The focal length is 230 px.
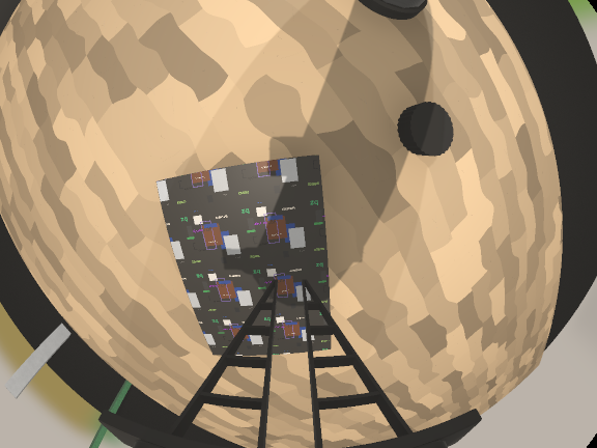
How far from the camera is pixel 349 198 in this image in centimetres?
22.4

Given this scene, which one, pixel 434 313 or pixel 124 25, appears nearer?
pixel 124 25

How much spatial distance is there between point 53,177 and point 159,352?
1.032 ft

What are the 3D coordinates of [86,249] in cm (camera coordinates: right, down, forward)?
(-29.6, 3.6, 22.8)

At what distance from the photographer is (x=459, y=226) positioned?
23.9cm

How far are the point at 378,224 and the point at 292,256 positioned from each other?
0.312 ft

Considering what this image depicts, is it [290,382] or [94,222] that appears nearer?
[94,222]

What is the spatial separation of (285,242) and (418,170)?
15.6 centimetres

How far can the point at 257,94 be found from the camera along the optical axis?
0.623 feet

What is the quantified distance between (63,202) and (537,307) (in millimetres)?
934

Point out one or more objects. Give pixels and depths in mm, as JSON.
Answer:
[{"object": "book", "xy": [251, 249], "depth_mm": 217}, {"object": "cap", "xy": [425, 129], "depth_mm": 178}]

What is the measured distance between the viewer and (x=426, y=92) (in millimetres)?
192

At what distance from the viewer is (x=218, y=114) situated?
0.193 metres

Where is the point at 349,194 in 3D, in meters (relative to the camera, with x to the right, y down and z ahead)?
(0.050, -0.029, 0.222)

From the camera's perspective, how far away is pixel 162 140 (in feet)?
0.644

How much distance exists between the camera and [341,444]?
1.383ft

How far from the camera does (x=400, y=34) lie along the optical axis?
0.172 meters
